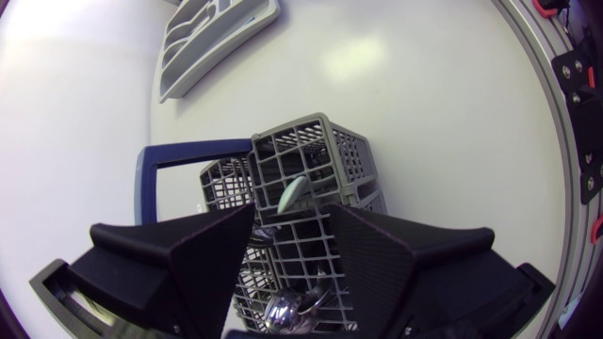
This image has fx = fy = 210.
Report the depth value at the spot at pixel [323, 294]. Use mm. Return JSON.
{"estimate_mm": 123}
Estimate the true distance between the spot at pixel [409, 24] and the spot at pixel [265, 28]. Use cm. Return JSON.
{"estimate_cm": 23.5}
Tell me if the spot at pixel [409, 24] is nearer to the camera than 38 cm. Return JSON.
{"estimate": true}
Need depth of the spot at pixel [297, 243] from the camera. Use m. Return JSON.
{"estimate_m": 0.139}
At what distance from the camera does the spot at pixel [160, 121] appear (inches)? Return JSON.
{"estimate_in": 21.5}
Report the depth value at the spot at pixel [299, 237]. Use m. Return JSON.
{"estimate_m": 0.141}
